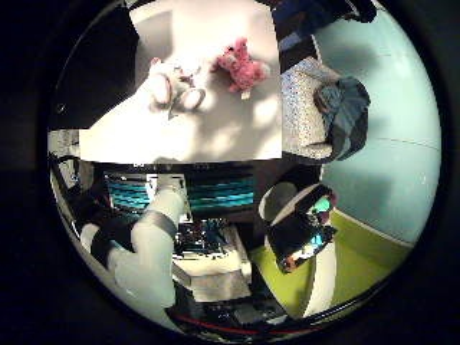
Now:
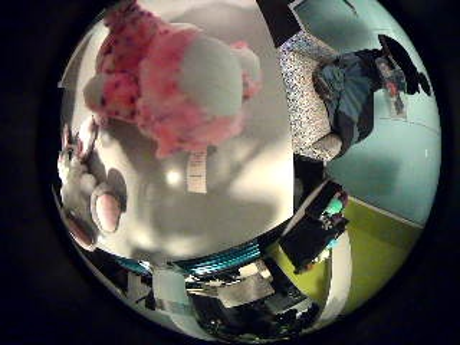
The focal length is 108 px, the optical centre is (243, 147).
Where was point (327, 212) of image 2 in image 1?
[315, 208]
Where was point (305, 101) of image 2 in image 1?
[304, 110]
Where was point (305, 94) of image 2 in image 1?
[305, 104]
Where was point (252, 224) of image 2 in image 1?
[255, 145]
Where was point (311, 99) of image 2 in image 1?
[309, 110]
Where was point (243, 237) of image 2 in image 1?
[249, 154]
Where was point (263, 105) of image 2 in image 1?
[269, 88]
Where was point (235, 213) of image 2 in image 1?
[249, 131]
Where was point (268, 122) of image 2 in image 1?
[270, 95]
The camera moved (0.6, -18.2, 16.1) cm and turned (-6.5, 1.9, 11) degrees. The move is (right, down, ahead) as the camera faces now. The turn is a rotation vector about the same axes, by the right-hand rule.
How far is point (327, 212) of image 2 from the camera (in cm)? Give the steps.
Same point in image 1: (315, 208)
Lens distortion: too large to triangulate
Estimated depth ≈ 59.6 cm
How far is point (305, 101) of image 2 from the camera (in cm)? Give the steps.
Same point in image 1: (304, 110)
Lens distortion: too large to triangulate
Estimated depth ≈ 58.5 cm
